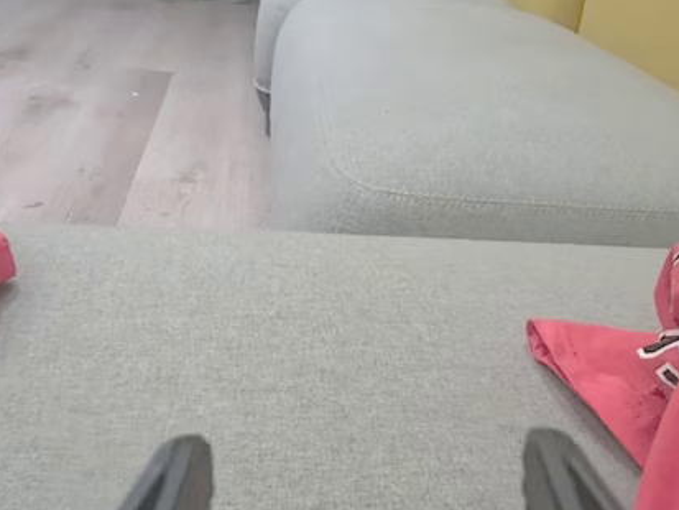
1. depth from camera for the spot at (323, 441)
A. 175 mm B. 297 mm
B
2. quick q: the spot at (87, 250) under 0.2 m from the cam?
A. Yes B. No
B
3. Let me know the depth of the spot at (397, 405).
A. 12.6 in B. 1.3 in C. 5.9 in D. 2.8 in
A
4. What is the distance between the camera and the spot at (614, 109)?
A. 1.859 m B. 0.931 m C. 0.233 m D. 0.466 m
B
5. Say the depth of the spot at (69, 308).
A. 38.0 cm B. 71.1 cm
A
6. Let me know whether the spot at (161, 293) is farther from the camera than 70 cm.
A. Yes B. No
B
